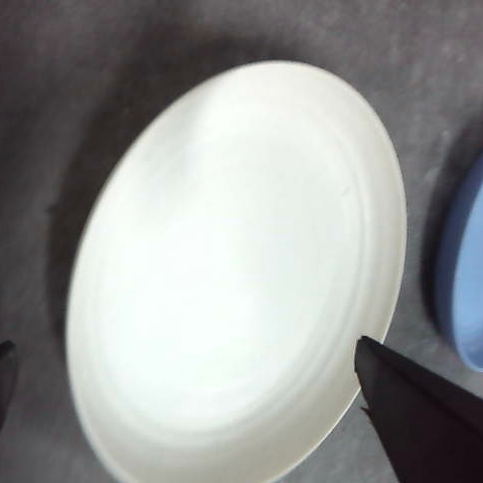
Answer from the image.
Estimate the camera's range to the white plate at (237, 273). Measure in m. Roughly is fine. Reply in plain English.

The distance between the camera and the white plate at (237, 273) comes out to 0.23 meters.

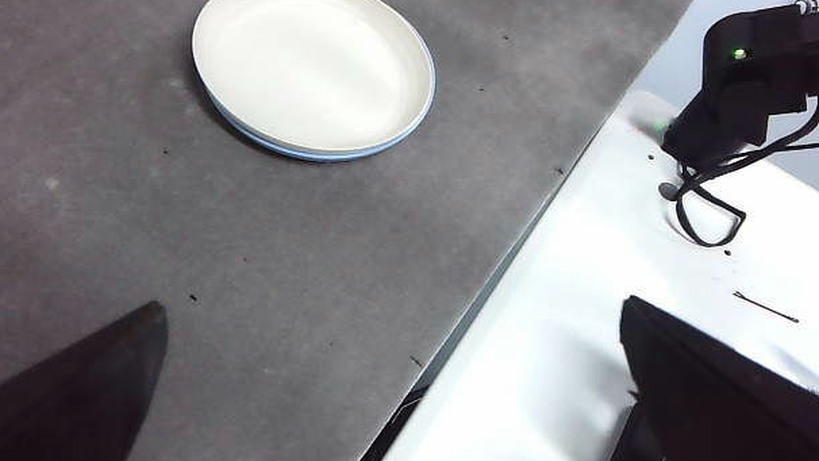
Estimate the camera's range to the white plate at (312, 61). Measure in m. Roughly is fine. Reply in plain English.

The distance between the camera and the white plate at (312, 61) comes out to 0.55 meters.

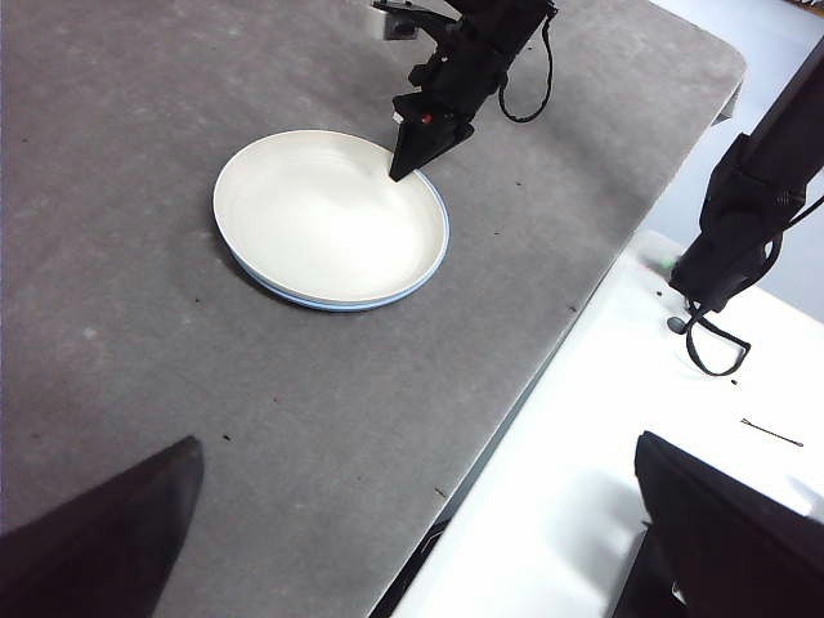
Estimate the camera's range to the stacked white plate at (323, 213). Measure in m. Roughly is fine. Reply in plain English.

The distance between the camera and the stacked white plate at (323, 213) comes out to 0.54 meters.

